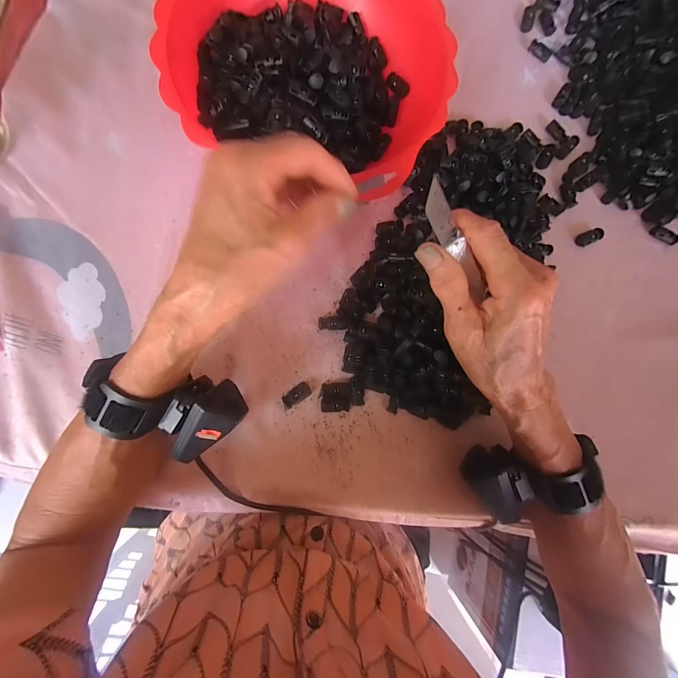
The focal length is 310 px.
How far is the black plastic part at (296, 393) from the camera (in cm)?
29.0
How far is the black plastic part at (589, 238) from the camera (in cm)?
33.7
